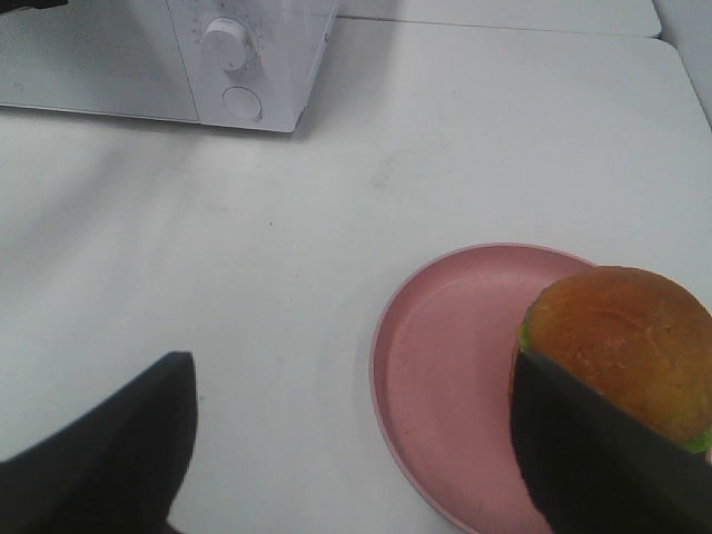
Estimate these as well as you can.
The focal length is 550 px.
Measure how far the golden-brown burger at pixel (x=623, y=350) is from the gripper's fingertips. [cm] Return JSON. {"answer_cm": 19.0}
lateral delta fingertips to the round pink plate at pixel (x=445, y=367)
[cm] Return JSON. Count right as positive. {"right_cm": 6.5}
how far forward along the approach axis is the round pink plate at pixel (x=445, y=367) relative to the finger tips
[cm] Return JSON. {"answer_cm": 21.8}
